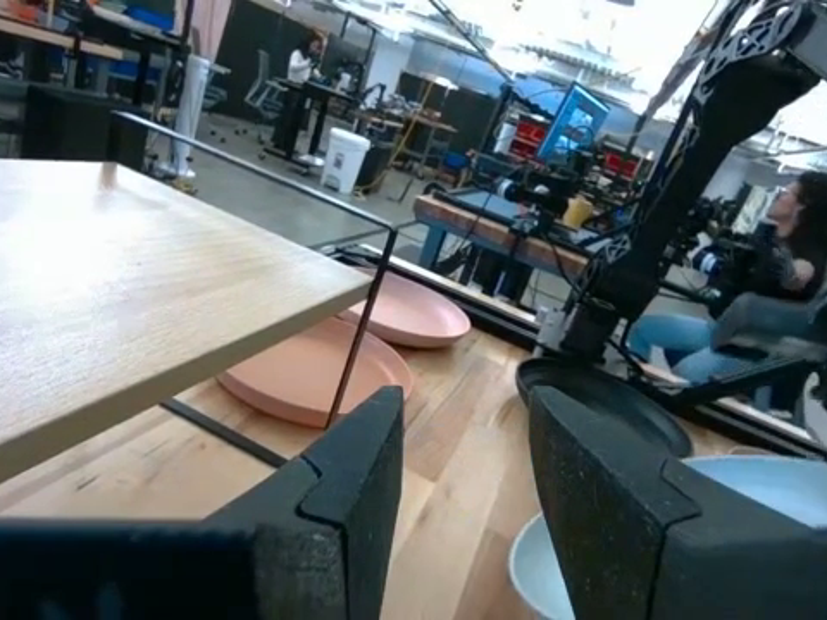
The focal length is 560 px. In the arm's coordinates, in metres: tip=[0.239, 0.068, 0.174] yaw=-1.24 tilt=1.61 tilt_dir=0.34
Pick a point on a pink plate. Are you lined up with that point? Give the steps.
Pink plate: at (295, 396)
Where the gripper would land, going straight down: (407, 583)
Gap right in the picture ~ -0.064 m
Gap up in the picture ~ 0.317 m
Picture right, in the arm's axes = (cos(yaw), sin(yaw)) = (cos(-1.24), sin(-1.24)) = (0.325, -0.946)
Picture up, in the arm's axes = (-sin(yaw), cos(yaw)) = (0.946, 0.325)
Move = gap right * picture right + gap up * picture up = -0.064 * (0.325, -0.946) + 0.317 * (0.946, 0.325) = (0.279, 0.164) m
Goal = tip + move = (0.239, 0.068) + (0.279, 0.164) = (0.518, 0.232) m
Distance to move = sqrt(0.279**2 + 0.164**2) = 0.324 m
Lined up (within 0.02 m)? 0.324 >= 0.02, so no
